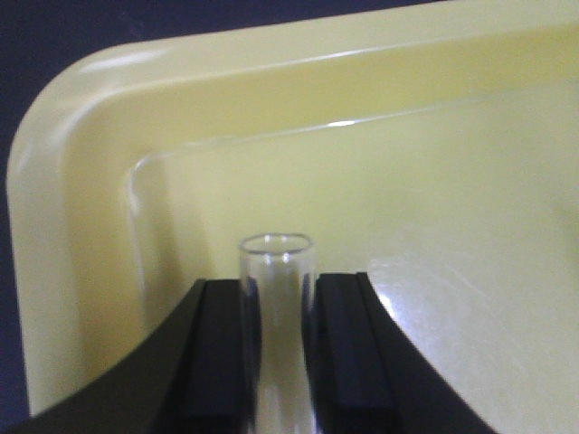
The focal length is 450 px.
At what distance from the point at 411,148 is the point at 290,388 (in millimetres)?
101

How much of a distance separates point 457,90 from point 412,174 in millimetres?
38

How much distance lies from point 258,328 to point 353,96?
95 millimetres

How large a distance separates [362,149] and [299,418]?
9.7 cm

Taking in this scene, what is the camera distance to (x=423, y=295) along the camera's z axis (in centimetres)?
16.3

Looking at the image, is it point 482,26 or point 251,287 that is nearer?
point 251,287

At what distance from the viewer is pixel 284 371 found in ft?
0.384

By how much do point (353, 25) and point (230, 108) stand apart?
0.049 meters

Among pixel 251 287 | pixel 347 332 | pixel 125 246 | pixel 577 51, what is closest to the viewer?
pixel 347 332

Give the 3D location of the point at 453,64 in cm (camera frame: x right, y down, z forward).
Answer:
(6.2, -4.8, 16.1)

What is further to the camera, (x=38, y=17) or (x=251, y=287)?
(x=38, y=17)

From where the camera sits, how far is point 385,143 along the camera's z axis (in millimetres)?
174

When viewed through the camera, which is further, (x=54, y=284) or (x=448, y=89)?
(x=448, y=89)

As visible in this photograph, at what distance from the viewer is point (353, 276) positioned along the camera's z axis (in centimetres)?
10.2

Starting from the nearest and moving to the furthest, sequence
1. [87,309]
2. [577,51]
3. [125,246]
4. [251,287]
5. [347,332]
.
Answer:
[347,332] → [251,287] → [87,309] → [125,246] → [577,51]

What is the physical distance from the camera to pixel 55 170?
130mm

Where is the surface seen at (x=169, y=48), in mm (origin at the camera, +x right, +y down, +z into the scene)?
(-34, -46, 138)

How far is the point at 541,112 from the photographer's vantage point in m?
0.183

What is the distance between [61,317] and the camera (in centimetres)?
12.0

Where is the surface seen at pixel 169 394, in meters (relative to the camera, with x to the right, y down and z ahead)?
(-0.016, 0.028, 0.065)

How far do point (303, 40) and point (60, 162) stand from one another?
83 millimetres

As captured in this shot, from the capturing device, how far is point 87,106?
0.134m

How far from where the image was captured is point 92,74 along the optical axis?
0.443 feet
